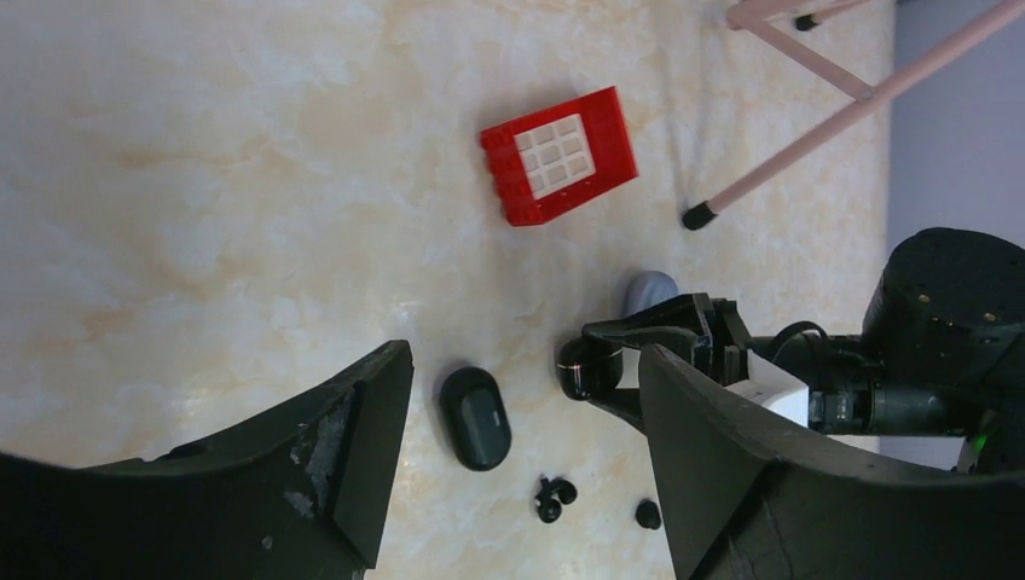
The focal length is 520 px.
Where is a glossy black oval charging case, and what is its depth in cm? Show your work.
Position in the image: (475, 417)
Opposite edges: (459, 369), (492, 467)
Apparent size = √((492 - 459)² + (467 - 369)²) = 103 px
Real size ≈ 6.5 cm
Distance from the camera = focal length × real size / apparent size = 520 × 6.5 / 103 = 32.8 cm
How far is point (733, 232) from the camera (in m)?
0.505
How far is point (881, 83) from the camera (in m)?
0.342
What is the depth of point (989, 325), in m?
0.206
